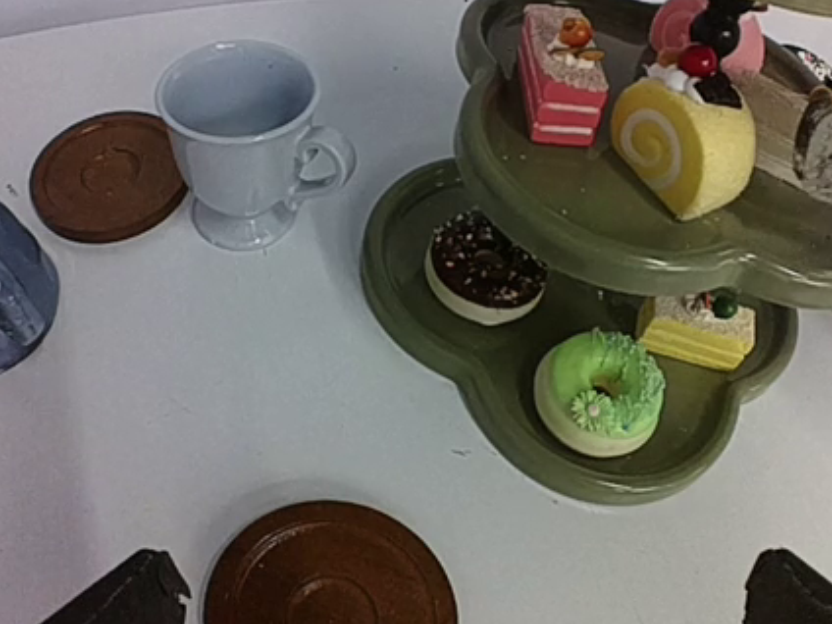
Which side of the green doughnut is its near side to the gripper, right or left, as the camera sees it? Left.
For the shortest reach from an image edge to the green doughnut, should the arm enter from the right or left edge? Right.
